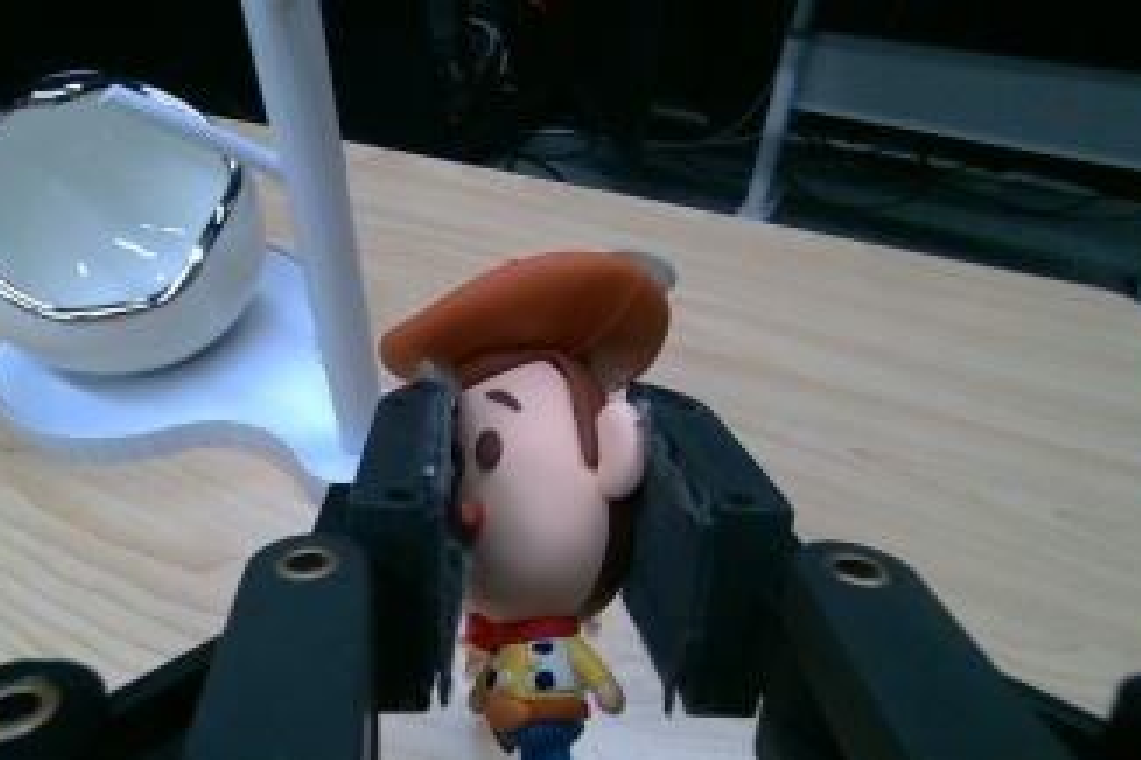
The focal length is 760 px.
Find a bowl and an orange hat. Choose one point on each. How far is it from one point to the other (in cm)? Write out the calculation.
Bowl: at (96, 215), depth ≈ 37.7 cm
Orange hat: at (565, 302), depth ≈ 9.8 cm
Offset across the image ≈ 21.8 cm
Depth offset = 37.7 − 9.8 = 27.9 cm
Distance = √(offset across the image² + depth offset²) = √(21.8² + 27.9²) = 35.4 cm
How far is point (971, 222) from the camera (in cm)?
163.5
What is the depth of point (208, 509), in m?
0.315
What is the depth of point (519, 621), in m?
0.095
